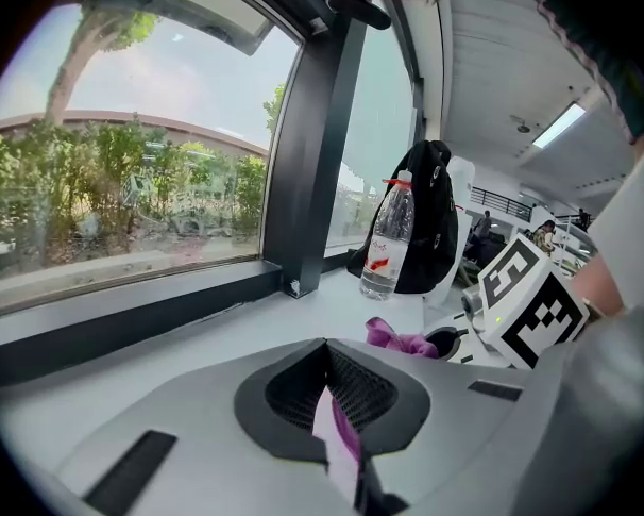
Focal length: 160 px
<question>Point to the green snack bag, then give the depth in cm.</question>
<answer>This photo doesn't show any green snack bag.</answer>
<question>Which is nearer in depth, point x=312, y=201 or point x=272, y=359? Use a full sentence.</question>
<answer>Measured from the camera, the closer of point x=312, y=201 and point x=272, y=359 is point x=272, y=359.</answer>
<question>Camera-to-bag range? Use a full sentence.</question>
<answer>In this image, the depth of the bag is roughly 36.0 cm.</answer>
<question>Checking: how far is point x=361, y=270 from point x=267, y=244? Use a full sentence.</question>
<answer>A straight line from point x=361, y=270 to point x=267, y=244 would be 30.9 cm long.</answer>
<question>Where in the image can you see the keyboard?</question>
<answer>I don't see a keyboard.</answer>
